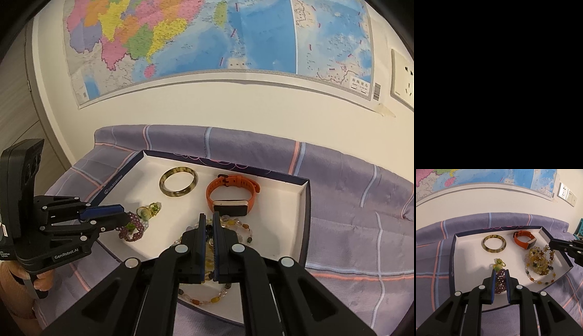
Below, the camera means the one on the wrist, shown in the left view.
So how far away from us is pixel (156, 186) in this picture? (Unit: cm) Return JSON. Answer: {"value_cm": 25.5}
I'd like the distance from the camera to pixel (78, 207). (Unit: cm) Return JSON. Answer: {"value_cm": 14.6}
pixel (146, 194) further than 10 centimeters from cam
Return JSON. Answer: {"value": true}
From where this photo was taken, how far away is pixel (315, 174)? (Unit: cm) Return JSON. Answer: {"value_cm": 22.9}
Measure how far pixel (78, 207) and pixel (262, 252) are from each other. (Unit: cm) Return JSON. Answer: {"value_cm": 22.8}
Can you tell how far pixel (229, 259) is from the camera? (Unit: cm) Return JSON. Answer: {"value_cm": 7.3}
